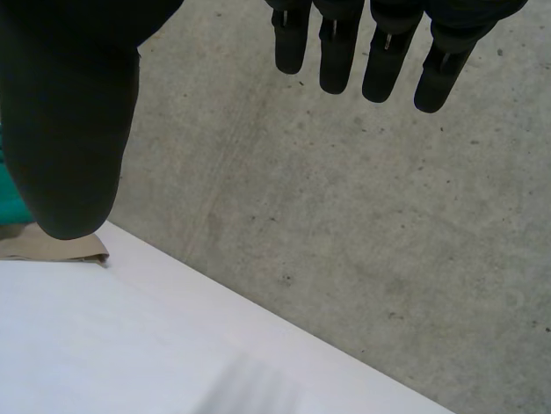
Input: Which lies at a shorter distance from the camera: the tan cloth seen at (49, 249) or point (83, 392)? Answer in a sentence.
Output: The nearer to the camera, of the tan cloth seen at (49, 249) and point (83, 392), is point (83, 392).
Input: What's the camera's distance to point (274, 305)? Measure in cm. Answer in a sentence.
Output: From the lens, point (274, 305) is about 68.8 centimetres away.
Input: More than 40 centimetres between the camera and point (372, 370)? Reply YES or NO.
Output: YES
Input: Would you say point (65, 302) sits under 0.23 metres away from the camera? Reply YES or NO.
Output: NO
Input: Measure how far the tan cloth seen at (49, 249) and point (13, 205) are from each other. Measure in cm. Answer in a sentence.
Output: Going straight from the tan cloth seen at (49, 249) to point (13, 205) covers 8.4 centimetres.
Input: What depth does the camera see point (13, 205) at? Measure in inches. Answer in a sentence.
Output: The estimated depth of point (13, 205) from the camera is 20.1 inches.
